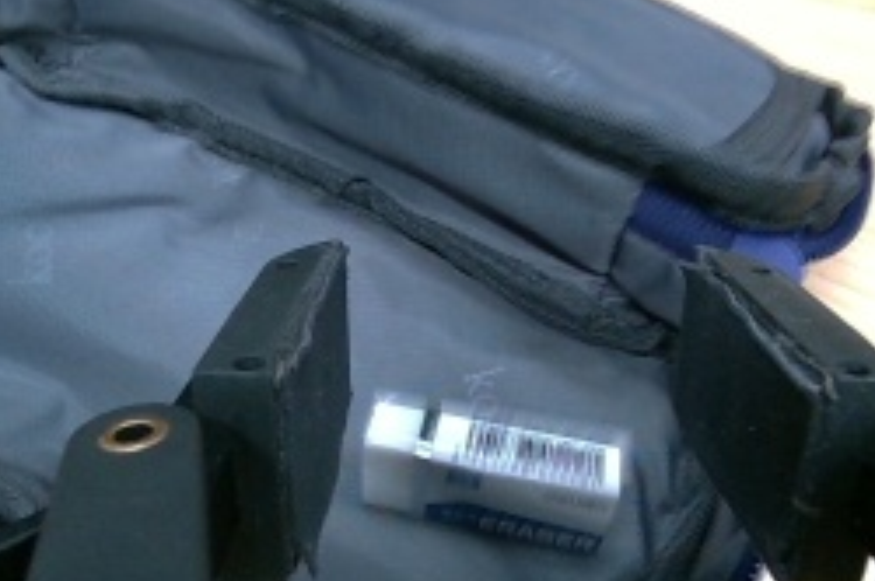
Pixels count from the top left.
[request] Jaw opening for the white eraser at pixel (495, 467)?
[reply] 2.2 centimetres.
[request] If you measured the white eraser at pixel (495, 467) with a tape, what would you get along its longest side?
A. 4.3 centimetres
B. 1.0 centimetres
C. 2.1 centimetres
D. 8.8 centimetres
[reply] A.
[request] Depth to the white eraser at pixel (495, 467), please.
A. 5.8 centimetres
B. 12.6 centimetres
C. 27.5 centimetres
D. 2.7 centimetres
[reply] B.
